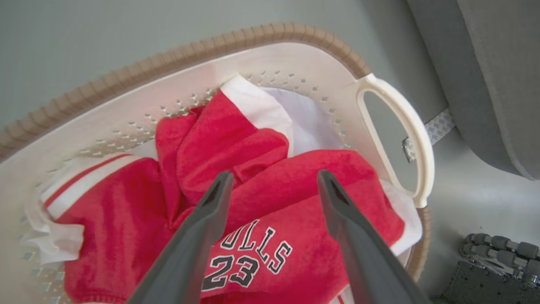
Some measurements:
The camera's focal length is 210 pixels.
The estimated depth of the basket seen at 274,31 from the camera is 15 centimeters.
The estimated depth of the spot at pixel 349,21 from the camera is 34 centimeters.
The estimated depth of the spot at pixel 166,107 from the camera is 18 centimeters.
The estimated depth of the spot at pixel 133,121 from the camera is 17 centimeters.
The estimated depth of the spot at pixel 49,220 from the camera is 15 centimeters.
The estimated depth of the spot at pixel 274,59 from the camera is 18 centimeters.
